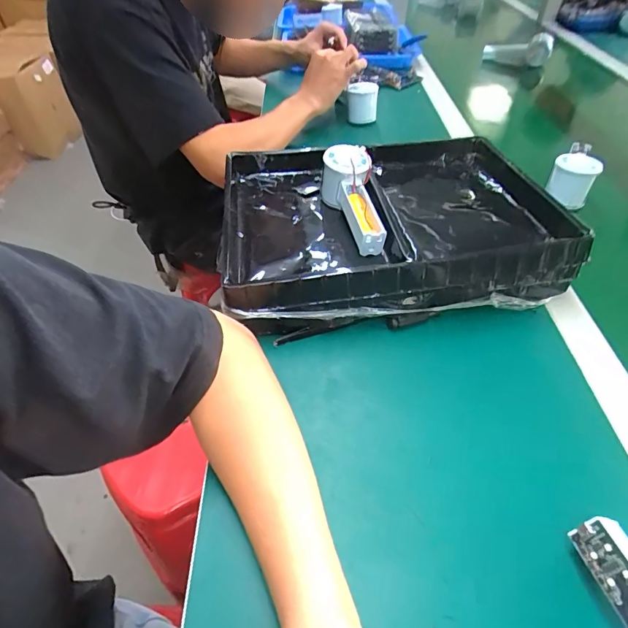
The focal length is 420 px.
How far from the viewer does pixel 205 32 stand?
0.81 metres

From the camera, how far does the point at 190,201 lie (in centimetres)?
73.9

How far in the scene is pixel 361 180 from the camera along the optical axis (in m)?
0.50

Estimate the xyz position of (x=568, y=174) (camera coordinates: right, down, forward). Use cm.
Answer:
(34.3, -18.8, 56.4)

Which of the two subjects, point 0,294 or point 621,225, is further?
point 621,225

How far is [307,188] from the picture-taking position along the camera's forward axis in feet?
1.87

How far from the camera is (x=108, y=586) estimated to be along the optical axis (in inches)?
16.24

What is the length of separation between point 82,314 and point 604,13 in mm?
1609

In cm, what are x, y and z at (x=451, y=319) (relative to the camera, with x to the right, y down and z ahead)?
(14.7, 0.6, 44.7)

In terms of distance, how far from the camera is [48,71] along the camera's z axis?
2.15m

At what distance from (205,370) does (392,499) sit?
180 millimetres

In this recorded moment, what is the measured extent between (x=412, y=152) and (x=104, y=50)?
1.528ft

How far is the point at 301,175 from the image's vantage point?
1.941 feet

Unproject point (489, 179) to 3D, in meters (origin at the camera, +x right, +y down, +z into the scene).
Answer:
(0.241, -0.185, 0.574)

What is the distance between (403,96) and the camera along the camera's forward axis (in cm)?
96.0

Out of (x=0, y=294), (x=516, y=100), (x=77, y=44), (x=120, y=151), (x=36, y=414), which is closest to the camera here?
(x=0, y=294)

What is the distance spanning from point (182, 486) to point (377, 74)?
3.107 ft

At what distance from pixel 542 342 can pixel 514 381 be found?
6.4cm

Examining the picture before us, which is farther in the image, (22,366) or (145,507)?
(145,507)

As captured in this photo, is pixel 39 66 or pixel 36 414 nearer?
pixel 36 414

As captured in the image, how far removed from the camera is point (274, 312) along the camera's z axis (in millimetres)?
411

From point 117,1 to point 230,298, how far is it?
0.47 meters

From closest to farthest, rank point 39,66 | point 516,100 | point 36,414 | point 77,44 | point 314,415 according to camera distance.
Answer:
point 36,414 < point 314,415 < point 77,44 < point 516,100 < point 39,66
